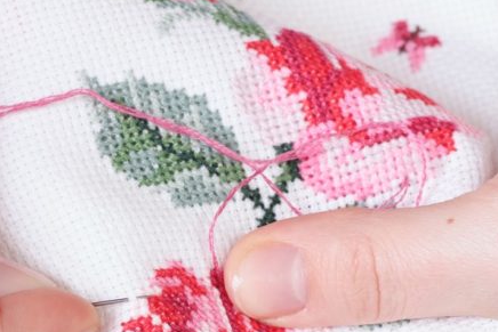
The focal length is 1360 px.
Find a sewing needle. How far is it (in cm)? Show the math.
Location: (115, 301)
Edge pixels: (93, 304), (149, 296)
Apparent size = √((149 − 93)² + (304 − 296)²) = 57 px
True size ≈ 1.0 cm
Depth = focal length × true size / apparent size = 1360 × 1.0 / 57 = 23.9 cm
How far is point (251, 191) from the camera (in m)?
0.255
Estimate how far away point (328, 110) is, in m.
0.257
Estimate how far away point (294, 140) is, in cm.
25.6
